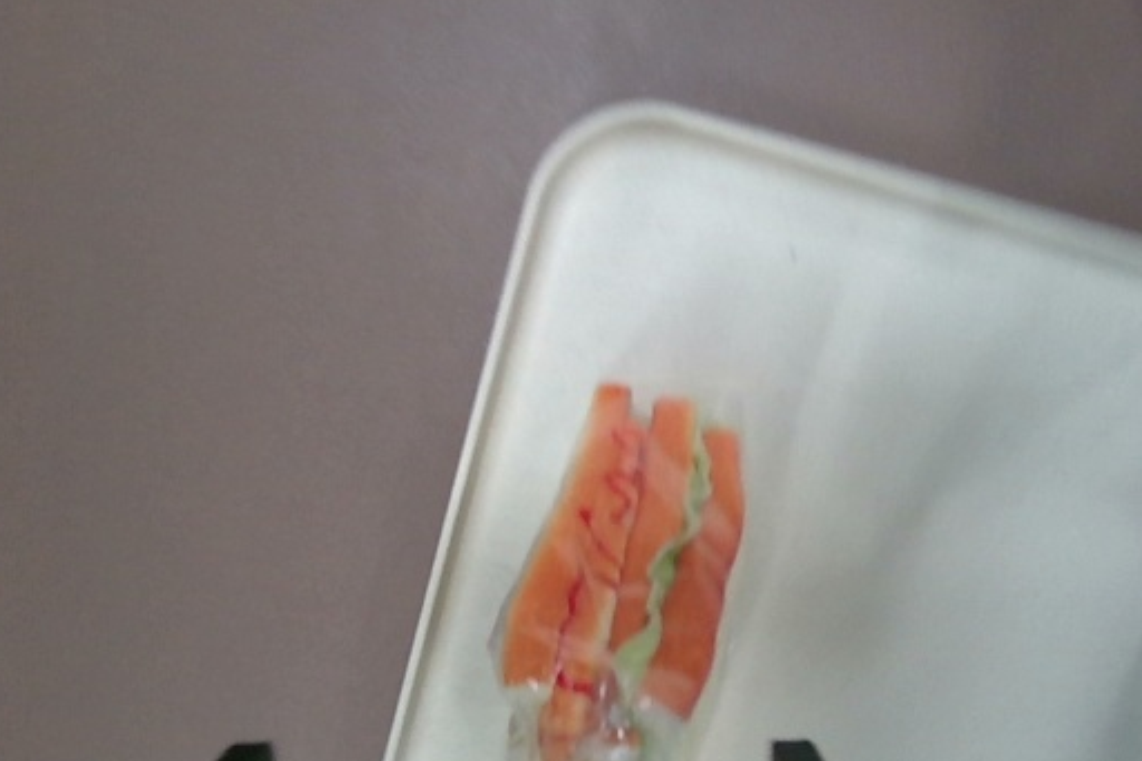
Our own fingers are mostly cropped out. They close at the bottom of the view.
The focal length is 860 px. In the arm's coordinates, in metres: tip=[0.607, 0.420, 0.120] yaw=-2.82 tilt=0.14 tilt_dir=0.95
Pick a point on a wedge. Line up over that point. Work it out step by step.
Wedge: pixel (630, 592)
Spot straight below the gripper: (590, 570)
Gap right in the picture ≈ 0.010 m
Gap up in the picture ≈ -0.007 m
Picture right, in the arm's axes = (cos(yaw), sin(yaw)) = (cos(-2.82), sin(-2.82)) = (-0.949, -0.316)
Picture up, in the arm's axes = (-sin(yaw), cos(yaw)) = (0.316, -0.949)
Move = gap right × picture right + gap up × picture up = 0.010 × (-0.949, -0.316) + (-0.007) × (0.316, -0.949) = (-0.012, 0.003) m
New position = tip + move = (0.607, 0.420) + (-0.012, 0.003) = (0.595, 0.423) m
Distance to move = √((-0.012)² + 0.003²) = 0.012 m
Lined up to begin with (within 0.02 m)? 0.012 < 0.02, so yes
